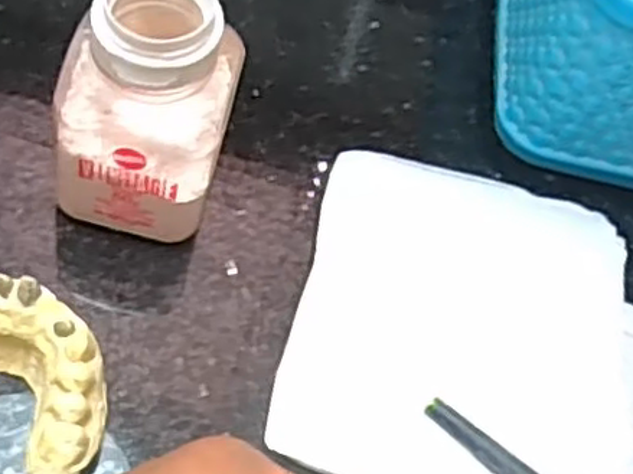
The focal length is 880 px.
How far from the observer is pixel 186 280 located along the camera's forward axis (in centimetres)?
23.5

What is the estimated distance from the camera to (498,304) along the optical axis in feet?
0.809

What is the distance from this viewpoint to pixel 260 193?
0.832 ft

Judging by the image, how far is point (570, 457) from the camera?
230 millimetres

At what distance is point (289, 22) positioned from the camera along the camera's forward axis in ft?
0.941

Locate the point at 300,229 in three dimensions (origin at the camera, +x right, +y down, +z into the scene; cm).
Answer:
(-0.6, -0.2, 24.9)

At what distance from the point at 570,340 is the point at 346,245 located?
2.37 inches

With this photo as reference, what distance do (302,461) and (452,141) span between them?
0.112m

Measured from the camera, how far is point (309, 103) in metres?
0.273

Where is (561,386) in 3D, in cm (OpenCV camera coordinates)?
(5.8, 3.8, 24.0)

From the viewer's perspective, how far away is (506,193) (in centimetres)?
26.0

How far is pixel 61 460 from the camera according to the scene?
0.188 meters

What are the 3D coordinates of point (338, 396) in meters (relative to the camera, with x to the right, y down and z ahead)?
(0.004, 0.040, 0.225)

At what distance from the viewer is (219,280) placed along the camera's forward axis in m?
0.236

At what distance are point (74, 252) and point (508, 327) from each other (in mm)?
115
